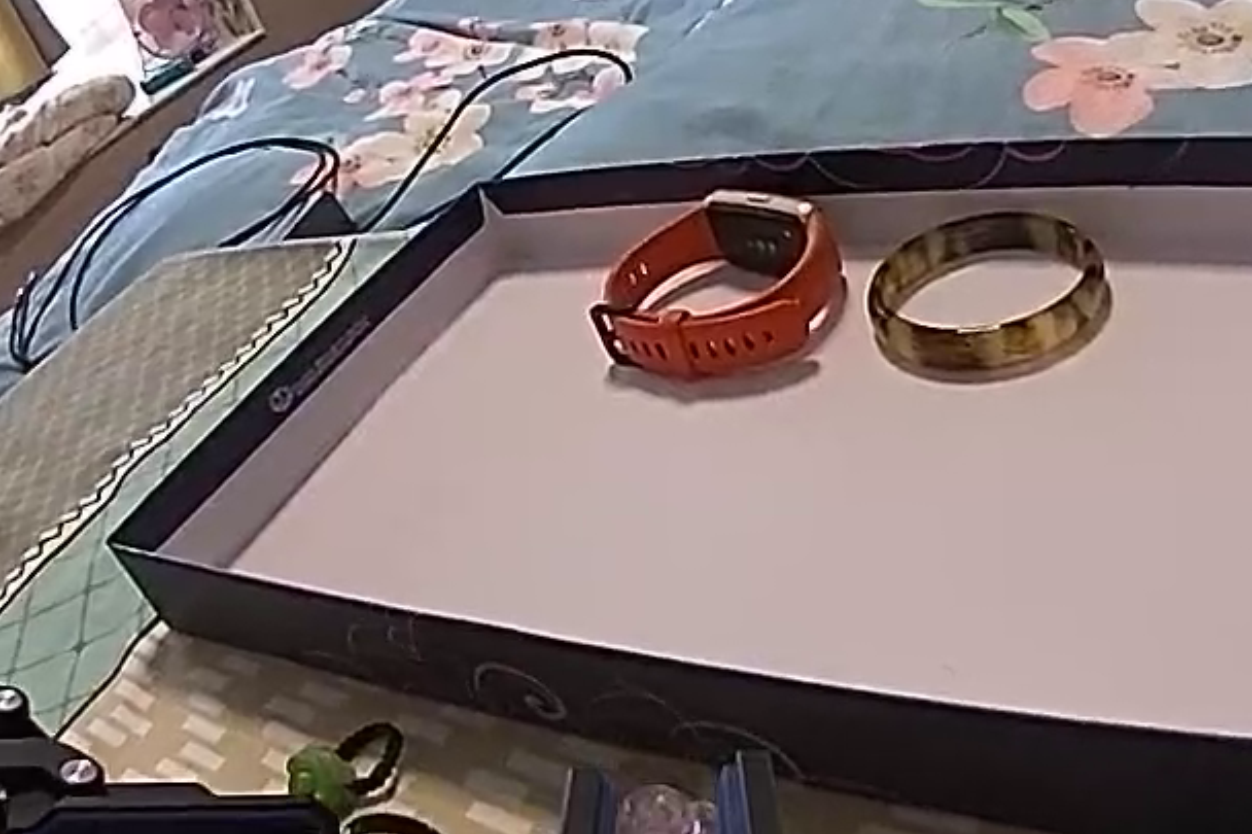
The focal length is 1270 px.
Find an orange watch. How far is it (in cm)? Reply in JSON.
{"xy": [769, 235], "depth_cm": 35.6}
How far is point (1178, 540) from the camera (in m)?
0.236
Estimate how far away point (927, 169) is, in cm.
33.9
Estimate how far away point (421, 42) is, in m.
1.147
